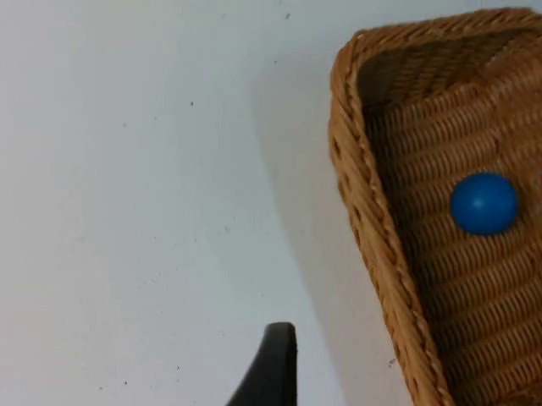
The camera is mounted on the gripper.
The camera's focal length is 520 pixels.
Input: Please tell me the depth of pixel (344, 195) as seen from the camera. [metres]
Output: 0.373
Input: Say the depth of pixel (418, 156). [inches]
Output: 16.1
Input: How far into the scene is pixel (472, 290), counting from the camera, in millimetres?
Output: 401
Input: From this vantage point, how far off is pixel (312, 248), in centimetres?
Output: 37.2
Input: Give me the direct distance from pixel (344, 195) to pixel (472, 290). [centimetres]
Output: 12.7
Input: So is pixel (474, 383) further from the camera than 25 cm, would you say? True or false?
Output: True.
